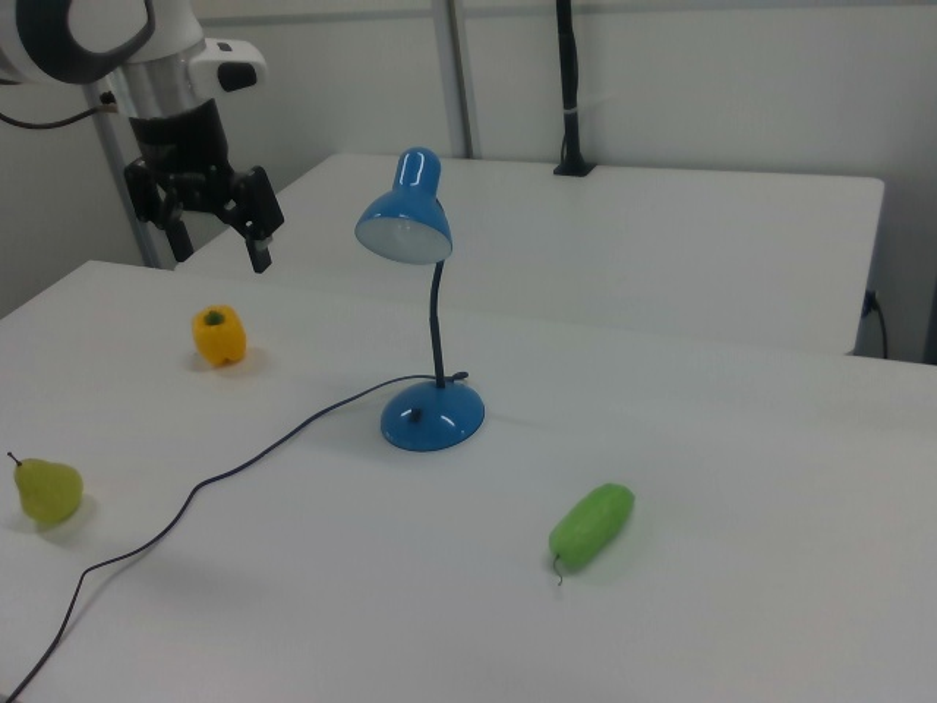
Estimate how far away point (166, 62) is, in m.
0.717
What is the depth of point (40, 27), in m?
0.608
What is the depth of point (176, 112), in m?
0.755
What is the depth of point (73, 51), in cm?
62.6
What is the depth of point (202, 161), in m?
0.779
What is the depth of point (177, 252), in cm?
87.8
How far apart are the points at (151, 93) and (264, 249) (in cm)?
17.5
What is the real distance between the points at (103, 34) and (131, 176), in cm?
21.1
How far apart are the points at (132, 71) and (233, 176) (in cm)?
12.3
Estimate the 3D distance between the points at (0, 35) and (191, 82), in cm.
15.4
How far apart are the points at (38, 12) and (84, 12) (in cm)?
3.0
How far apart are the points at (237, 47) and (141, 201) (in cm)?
18.3
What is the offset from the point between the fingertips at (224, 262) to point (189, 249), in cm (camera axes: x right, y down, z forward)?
-4.0, -1.5, 1.5
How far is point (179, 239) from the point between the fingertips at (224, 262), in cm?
5.0
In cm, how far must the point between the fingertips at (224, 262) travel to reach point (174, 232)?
5.6
